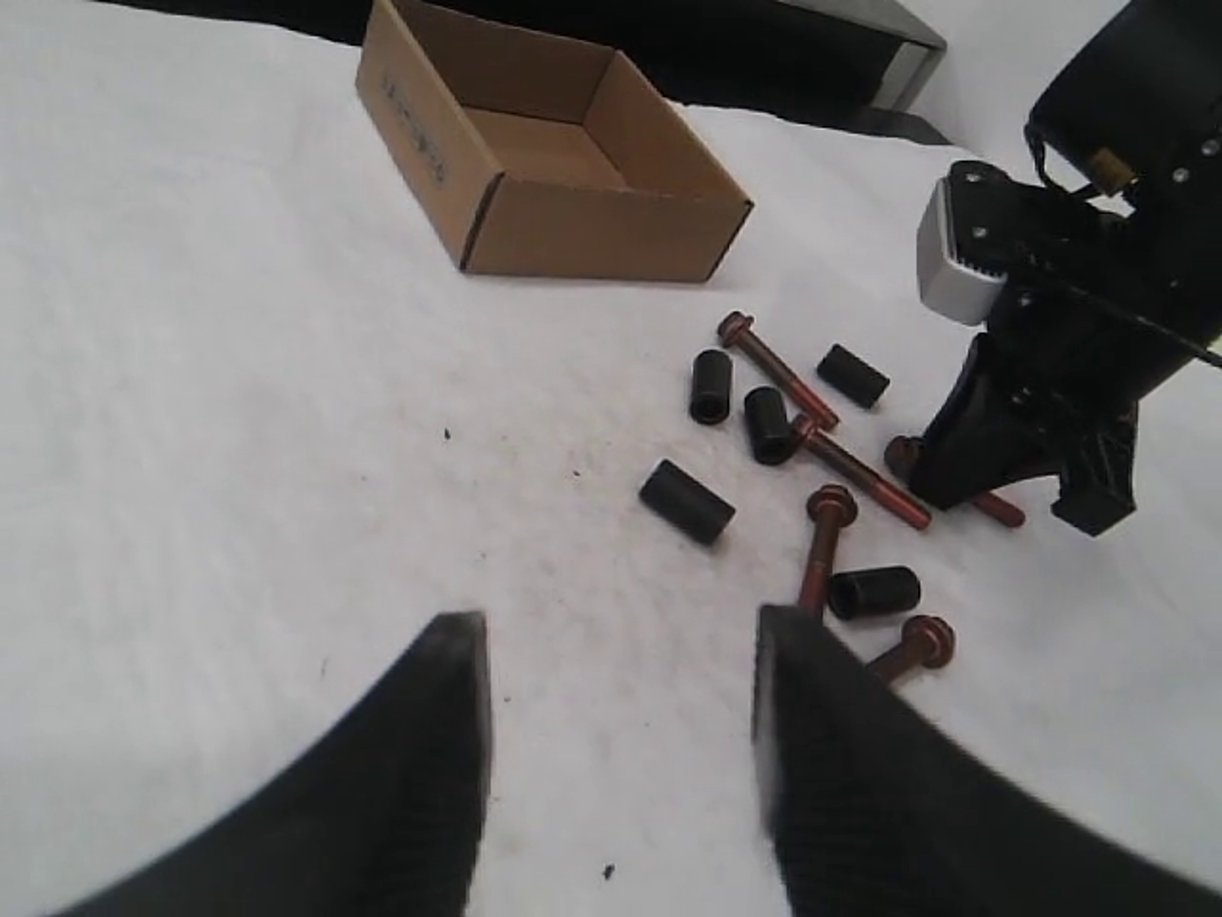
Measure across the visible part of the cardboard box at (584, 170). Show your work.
Physical span ≈ 19.1 cm
Edge pixels: (373, 118), (749, 211)
Apparent span = √((749 − 373)² + (211 − 118)²) = 387 px
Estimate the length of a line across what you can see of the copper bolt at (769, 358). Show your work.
Physical span ≈ 6.4 cm
Edge pixels: (724, 321), (830, 407)
Apparent span = √((830 − 724)² + (407 − 321)²) = 136 px
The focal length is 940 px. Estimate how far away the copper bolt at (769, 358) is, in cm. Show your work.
Distance from the camera = focal length × physical span ÷ apparent span = 940 × 6.4 ÷ 136 = 44.2 cm
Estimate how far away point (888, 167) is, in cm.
76.4
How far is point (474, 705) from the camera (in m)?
0.107
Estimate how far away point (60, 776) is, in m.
0.211
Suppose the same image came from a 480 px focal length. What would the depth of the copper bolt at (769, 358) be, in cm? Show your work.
Distance from the camera = focal length × physical span ÷ apparent span = 480 × 6.4 ÷ 136 = 22.6 cm
